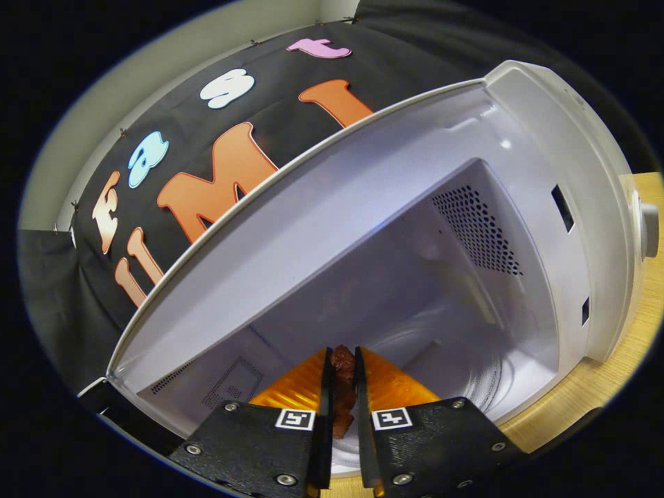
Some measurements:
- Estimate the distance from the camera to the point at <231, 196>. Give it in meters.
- 0.508m
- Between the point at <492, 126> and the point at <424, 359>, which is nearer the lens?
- The point at <492, 126>
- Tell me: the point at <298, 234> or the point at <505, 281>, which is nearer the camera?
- The point at <298, 234>
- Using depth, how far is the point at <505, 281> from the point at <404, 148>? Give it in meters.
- 0.107m
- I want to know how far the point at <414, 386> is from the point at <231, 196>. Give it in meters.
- 0.567m
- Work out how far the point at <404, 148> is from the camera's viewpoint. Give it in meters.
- 0.060m
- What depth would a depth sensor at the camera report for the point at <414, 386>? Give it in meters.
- 0.079m
